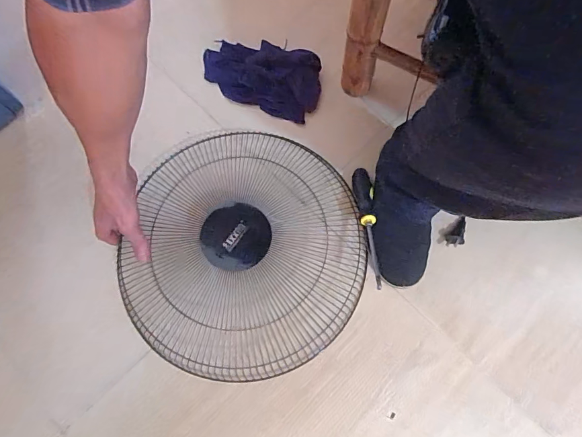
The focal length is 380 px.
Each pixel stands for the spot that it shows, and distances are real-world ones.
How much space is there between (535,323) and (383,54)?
470mm

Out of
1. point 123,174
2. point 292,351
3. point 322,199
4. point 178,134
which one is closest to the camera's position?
point 123,174

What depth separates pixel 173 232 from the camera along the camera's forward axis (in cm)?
57.9

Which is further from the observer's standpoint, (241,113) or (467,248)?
(241,113)

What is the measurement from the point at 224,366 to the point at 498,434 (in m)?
0.402

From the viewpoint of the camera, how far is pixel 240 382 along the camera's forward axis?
0.560 meters

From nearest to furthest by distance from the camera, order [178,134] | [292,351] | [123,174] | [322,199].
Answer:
1. [123,174]
2. [292,351]
3. [322,199]
4. [178,134]

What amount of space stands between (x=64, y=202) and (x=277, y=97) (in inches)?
17.34

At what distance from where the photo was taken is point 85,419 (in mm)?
559

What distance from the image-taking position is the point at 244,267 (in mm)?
552

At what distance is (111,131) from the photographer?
0.395m

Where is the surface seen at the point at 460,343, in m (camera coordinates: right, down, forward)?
(0.260, 0.191, 0.580)

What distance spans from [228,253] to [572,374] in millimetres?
531

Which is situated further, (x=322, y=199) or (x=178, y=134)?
(x=178, y=134)

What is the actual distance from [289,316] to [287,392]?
0.117 m

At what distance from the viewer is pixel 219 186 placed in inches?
23.41

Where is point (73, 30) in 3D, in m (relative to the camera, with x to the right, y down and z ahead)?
(-0.170, -0.147, 0.296)

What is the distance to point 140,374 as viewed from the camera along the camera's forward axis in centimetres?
58.1

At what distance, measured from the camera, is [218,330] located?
0.535 meters

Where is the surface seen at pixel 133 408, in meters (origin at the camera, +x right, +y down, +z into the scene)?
(-0.236, 0.284, 0.565)

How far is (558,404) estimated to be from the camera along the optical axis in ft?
1.772

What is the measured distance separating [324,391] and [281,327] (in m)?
0.116

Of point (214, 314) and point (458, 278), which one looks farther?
point (458, 278)
